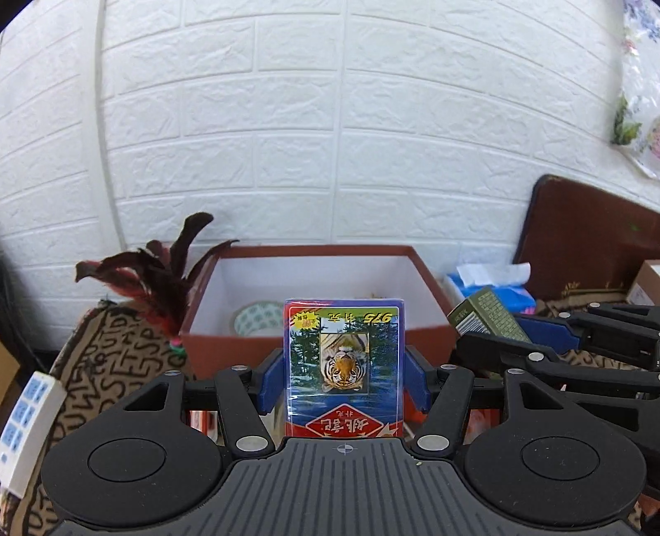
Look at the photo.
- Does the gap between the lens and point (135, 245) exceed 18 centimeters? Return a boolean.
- true
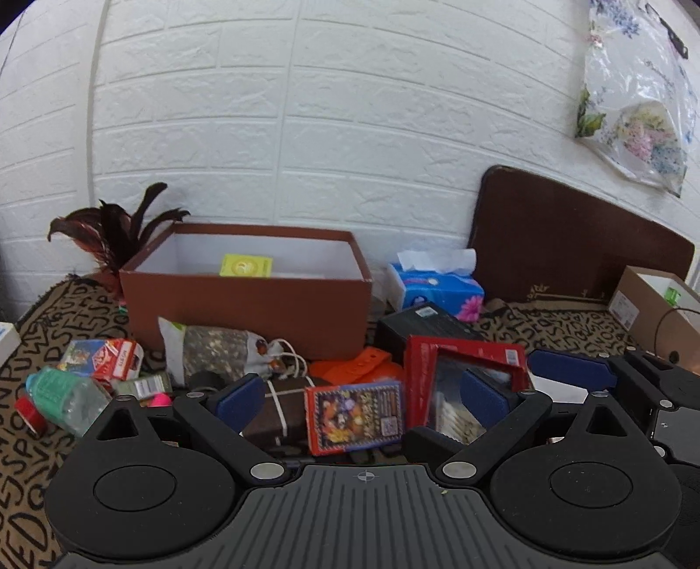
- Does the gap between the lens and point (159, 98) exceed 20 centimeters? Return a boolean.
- true
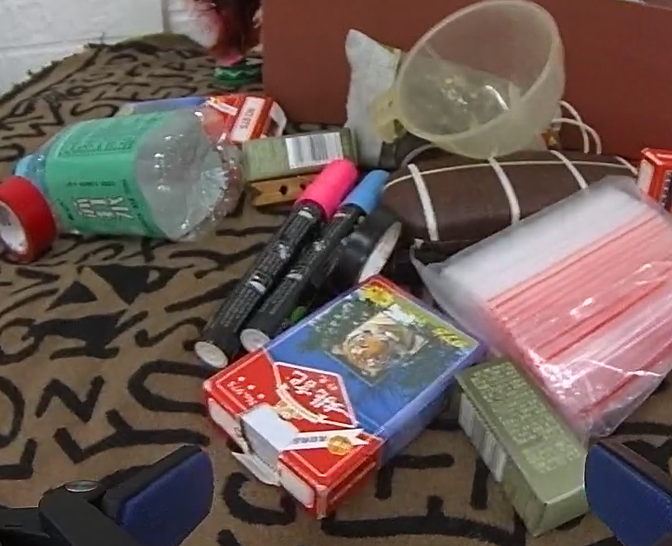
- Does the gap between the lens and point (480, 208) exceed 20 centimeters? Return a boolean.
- true
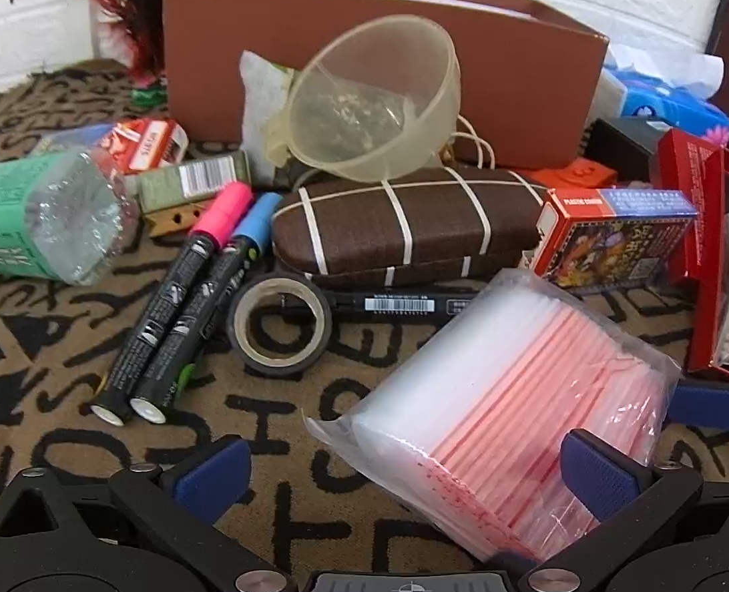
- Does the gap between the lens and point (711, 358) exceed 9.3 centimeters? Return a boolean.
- true
